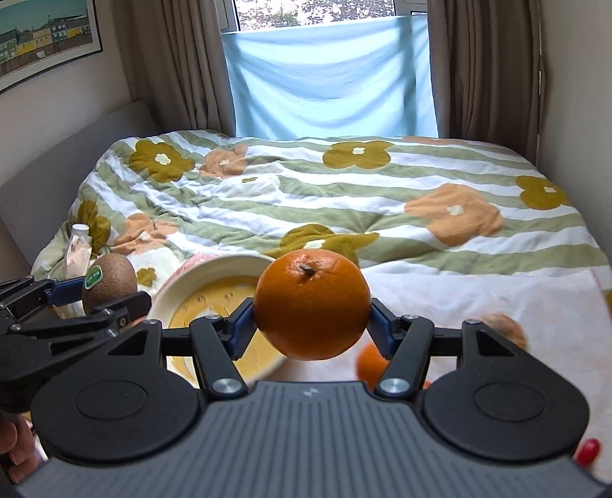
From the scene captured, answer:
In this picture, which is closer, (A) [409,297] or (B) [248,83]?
(A) [409,297]

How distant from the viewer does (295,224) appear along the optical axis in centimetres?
81.3

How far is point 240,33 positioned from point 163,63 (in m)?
0.461

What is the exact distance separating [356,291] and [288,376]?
0.196 metres

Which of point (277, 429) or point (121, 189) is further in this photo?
point (121, 189)

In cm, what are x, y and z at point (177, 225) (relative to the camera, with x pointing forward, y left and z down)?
(91.4, 45.4, -3.5)

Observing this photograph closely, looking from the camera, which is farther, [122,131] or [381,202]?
[122,131]

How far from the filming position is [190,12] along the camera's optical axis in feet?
3.426

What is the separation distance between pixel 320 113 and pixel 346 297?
1.514 meters

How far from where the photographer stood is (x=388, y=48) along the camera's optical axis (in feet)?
3.848

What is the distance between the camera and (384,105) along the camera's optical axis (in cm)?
136.7

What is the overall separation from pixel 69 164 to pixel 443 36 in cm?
178.8

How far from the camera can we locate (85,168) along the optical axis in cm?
101.8

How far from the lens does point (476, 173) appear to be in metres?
0.874

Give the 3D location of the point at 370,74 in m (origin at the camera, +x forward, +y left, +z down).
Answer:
(1.281, -0.316, -0.831)

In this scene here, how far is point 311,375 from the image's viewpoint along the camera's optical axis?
26.5cm

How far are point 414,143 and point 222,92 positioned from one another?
3.520ft

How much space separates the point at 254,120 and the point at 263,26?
57.9 centimetres

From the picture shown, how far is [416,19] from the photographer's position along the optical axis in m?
1.034

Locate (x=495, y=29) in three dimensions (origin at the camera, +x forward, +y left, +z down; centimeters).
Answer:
(80.9, -83.3, -91.9)

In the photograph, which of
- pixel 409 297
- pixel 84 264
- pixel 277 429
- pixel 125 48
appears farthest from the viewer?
pixel 125 48

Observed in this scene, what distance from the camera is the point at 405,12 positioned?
1.039 meters

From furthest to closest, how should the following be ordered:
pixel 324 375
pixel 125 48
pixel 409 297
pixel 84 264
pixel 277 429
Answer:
pixel 125 48
pixel 84 264
pixel 409 297
pixel 324 375
pixel 277 429
